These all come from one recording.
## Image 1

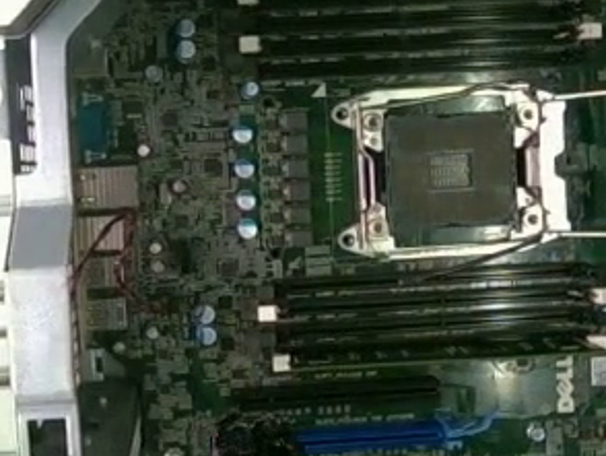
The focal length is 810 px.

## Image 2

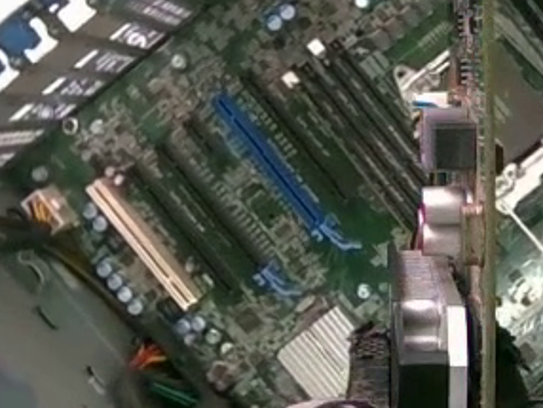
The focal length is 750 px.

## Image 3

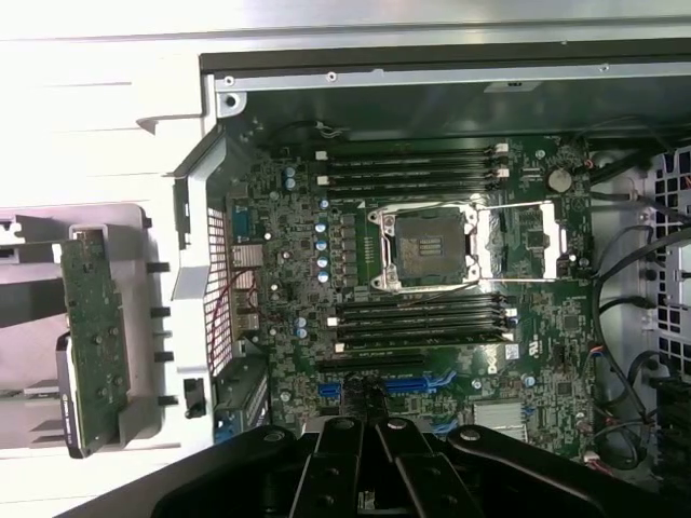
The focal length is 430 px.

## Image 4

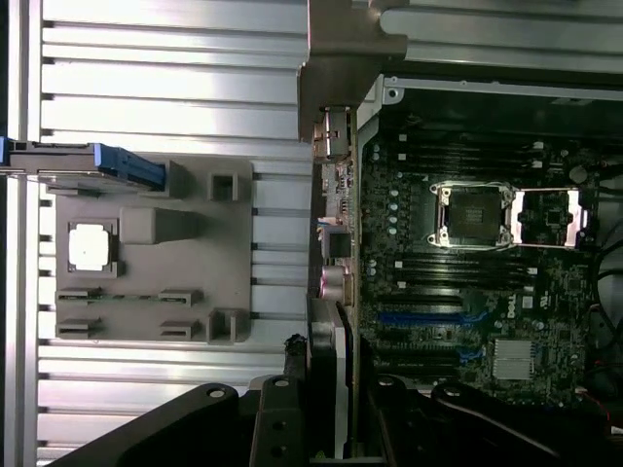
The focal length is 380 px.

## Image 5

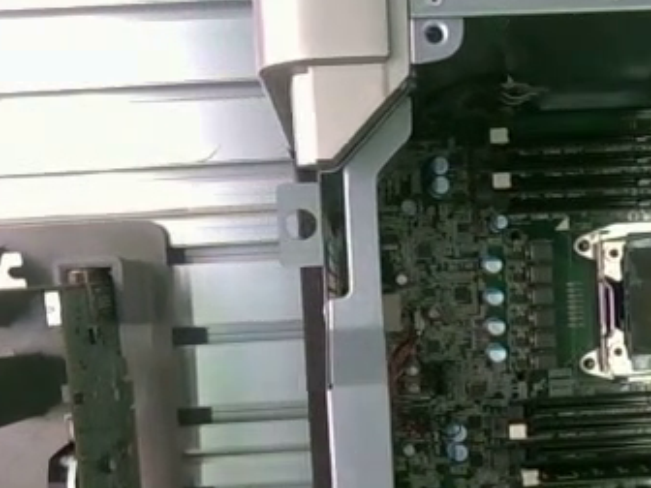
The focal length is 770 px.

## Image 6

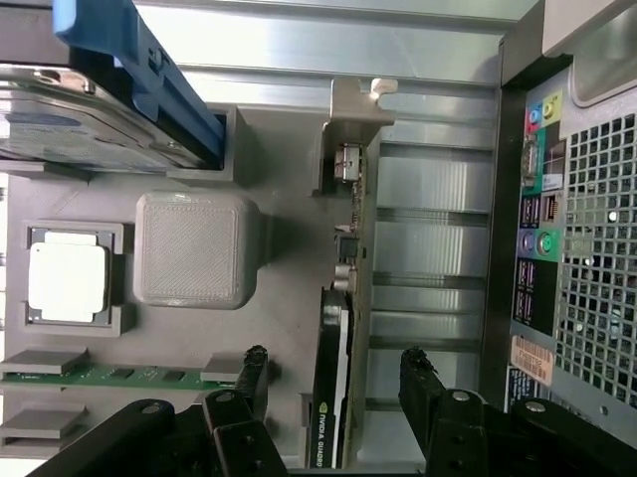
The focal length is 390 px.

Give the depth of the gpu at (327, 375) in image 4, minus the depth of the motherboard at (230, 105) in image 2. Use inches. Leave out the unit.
-11.9
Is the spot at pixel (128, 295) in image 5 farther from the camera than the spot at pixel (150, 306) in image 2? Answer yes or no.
no
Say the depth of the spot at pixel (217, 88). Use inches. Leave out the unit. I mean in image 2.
16.6
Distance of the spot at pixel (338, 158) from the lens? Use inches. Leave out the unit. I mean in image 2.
16.4
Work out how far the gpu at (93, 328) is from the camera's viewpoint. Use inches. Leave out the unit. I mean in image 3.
12.3
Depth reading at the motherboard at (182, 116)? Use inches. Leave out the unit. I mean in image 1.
13.8
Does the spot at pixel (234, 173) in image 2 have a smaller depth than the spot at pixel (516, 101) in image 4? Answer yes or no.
no
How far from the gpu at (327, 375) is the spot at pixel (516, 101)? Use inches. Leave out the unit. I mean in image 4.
10.8
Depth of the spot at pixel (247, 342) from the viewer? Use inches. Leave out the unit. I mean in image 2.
17.2
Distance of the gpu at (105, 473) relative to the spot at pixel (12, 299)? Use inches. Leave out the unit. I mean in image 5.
4.3
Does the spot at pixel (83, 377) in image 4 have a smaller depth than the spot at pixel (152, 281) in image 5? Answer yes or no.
no
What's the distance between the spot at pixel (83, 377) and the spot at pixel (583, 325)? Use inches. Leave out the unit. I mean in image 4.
22.7
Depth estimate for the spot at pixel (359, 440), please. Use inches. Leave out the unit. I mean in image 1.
14.5
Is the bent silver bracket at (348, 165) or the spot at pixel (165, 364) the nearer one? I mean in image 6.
bent silver bracket at (348, 165)
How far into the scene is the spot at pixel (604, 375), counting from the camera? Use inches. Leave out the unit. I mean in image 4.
16.8
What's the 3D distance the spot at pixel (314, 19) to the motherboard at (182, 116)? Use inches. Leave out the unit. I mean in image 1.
2.8
